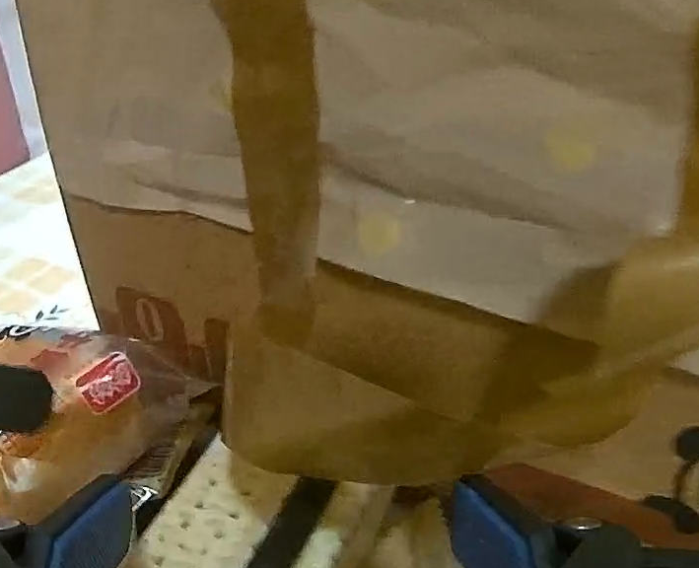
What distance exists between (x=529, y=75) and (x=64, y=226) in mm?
364

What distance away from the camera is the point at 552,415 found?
0.527ft

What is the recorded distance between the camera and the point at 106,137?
21.6 cm

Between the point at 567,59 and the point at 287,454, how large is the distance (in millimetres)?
101

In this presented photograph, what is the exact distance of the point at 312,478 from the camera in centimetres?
17.4

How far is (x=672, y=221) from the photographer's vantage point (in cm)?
13.3

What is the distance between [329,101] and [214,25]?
0.04m

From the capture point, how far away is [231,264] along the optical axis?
212 millimetres

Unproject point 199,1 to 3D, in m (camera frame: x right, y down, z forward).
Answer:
(-0.036, -0.070, 0.170)

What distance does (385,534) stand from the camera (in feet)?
0.60

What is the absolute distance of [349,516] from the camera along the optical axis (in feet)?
0.54

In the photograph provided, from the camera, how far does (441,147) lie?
154 millimetres

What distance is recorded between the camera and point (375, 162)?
0.17m

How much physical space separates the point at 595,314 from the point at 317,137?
0.07 metres

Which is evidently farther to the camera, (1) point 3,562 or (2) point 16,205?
(2) point 16,205

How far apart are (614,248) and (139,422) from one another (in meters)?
0.15

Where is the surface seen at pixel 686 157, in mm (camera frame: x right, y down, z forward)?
(63, -24, 126)

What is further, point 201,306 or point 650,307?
point 201,306

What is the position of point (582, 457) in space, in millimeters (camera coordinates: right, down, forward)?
(59, 42, 174)

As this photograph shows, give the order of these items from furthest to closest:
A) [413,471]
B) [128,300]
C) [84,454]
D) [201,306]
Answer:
[128,300] > [201,306] > [84,454] > [413,471]

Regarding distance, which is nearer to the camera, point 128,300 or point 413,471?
point 413,471

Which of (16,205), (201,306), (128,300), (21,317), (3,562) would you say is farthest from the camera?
(16,205)

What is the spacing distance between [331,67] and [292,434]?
0.08 metres
